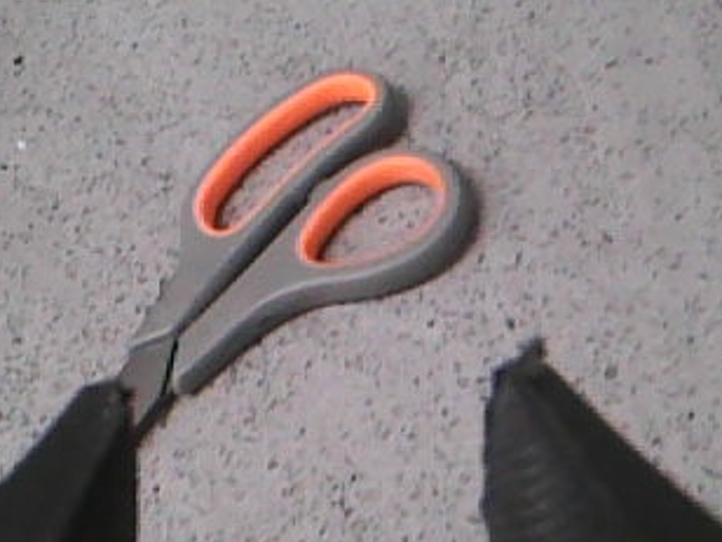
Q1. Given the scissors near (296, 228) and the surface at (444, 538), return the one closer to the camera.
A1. the surface at (444, 538)

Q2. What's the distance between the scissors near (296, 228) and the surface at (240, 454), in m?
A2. About 0.060 m.

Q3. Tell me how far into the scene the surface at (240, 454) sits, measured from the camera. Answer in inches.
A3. Around 11.4 in.

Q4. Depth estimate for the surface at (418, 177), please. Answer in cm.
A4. About 31.0 cm from the camera.

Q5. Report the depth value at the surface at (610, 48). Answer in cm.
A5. It's 32.4 cm away.

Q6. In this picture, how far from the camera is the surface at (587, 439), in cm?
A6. It's roughly 9.7 cm from the lens.

